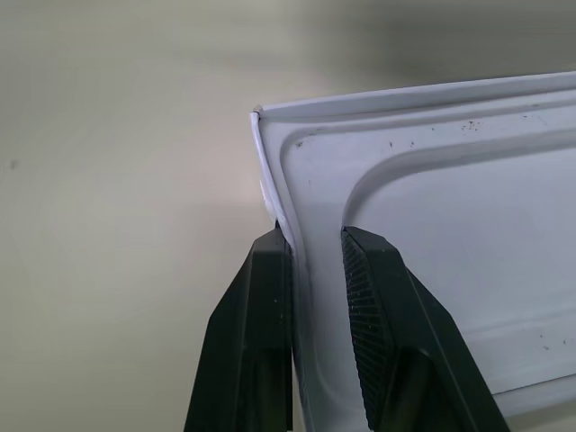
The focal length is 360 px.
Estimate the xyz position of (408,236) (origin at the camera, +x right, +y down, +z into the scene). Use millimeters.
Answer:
(39, 6, 112)

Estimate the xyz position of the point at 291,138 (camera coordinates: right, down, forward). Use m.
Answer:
(0.002, -0.024, 0.108)

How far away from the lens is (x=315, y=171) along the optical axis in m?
0.106

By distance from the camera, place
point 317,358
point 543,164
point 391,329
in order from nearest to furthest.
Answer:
point 391,329 < point 317,358 < point 543,164

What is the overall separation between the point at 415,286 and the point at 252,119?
0.066 m

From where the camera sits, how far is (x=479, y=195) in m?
0.118

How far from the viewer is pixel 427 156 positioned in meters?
0.117

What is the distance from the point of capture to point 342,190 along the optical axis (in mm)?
106

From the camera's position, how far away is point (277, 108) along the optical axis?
0.107 meters

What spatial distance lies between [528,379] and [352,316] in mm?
60

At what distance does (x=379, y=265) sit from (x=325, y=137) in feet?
0.172

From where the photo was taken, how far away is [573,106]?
4.88 inches

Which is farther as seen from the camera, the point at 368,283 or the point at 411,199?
the point at 411,199

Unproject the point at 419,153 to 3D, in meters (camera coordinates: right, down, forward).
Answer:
(0.045, -0.020, 0.116)

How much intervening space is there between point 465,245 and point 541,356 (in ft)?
0.119

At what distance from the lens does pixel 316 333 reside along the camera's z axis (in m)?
0.088

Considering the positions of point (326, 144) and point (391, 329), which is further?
point (326, 144)

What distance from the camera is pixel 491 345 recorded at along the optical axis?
0.326 ft

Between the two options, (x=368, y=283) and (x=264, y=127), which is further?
(x=264, y=127)

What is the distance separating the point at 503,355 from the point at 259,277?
7.7 cm

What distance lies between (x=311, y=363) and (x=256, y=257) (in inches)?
1.22

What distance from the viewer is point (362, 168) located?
110 mm

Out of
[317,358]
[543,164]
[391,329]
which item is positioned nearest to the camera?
[391,329]
